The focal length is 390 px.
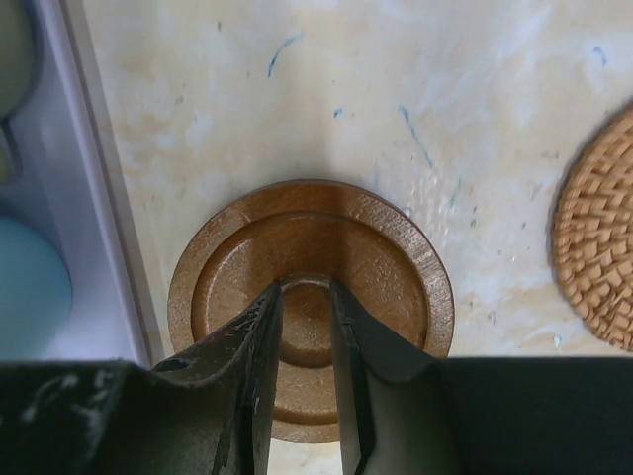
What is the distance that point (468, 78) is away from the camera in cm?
13.3

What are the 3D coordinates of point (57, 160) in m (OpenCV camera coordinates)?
(-0.095, -0.029, 0.141)

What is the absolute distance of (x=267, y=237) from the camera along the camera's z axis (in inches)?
5.82

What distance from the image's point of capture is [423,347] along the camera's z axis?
15.2cm

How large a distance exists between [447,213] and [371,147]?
0.038m

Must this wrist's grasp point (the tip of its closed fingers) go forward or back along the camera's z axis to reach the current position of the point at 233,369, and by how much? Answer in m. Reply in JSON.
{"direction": "back", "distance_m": 0.078}

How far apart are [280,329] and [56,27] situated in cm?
12.6

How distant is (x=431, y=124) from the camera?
137 mm

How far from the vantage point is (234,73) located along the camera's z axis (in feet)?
0.442

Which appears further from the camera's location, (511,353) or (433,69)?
(511,353)

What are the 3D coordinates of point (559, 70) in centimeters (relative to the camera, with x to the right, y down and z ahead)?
(8.3, -5.8, 13.1)

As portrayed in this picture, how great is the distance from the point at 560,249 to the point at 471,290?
0.035m

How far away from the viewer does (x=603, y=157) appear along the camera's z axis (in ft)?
0.437

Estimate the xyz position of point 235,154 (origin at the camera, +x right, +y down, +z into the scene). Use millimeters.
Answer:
(-29, -31, 142)

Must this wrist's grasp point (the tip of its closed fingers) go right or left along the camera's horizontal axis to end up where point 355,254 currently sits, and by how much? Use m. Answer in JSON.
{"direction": "right", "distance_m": 0.019}

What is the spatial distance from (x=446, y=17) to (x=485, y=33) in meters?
0.014

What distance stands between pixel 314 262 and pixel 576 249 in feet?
0.321

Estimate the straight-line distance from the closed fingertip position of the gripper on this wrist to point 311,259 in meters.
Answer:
0.013

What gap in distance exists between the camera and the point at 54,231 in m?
0.149

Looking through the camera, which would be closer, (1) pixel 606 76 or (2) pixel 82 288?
(1) pixel 606 76

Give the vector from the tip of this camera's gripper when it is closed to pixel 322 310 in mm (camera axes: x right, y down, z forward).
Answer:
(6, 8, 7)

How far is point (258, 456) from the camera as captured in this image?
0.092 m

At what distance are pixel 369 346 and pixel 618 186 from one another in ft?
0.380

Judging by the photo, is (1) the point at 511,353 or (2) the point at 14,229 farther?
(1) the point at 511,353

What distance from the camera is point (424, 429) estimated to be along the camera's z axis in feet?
0.148
